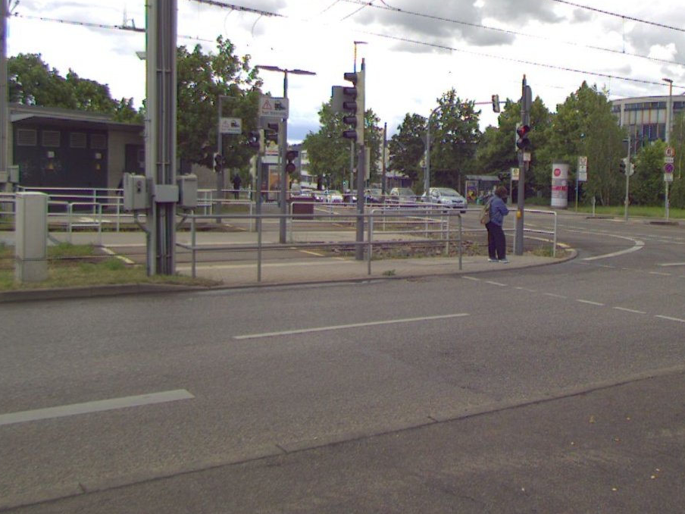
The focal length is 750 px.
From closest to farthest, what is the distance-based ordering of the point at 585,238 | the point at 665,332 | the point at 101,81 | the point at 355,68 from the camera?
the point at 665,332
the point at 355,68
the point at 585,238
the point at 101,81

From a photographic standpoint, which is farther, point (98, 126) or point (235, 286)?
point (98, 126)

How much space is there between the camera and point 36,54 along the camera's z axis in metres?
51.0

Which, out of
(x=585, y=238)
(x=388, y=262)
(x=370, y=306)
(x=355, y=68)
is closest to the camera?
(x=370, y=306)

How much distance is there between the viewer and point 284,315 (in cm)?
844

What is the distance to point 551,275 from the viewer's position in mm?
12324

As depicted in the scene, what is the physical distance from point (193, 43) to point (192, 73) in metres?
1.49

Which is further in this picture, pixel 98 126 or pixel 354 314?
pixel 98 126

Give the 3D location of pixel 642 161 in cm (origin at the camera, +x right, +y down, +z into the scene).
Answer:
(2822, -855, 6768)

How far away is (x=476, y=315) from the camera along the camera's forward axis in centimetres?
844

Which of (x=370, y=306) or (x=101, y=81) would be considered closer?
(x=370, y=306)

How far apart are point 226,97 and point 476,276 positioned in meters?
21.2

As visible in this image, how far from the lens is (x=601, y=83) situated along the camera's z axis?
5989 cm

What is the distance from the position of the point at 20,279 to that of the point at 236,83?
23.0 meters

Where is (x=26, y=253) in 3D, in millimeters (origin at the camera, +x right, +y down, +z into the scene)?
(-4278, -63, 10517)

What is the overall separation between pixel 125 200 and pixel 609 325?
23.0ft

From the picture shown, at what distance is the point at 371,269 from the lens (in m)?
12.3

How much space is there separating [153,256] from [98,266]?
1472 millimetres

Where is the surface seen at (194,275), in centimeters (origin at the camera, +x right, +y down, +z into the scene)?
(-210, 24, 1095)

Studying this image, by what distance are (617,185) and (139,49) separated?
56579 mm

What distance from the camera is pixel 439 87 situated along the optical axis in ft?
248

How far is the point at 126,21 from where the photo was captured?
849 inches

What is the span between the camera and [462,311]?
28.9 feet
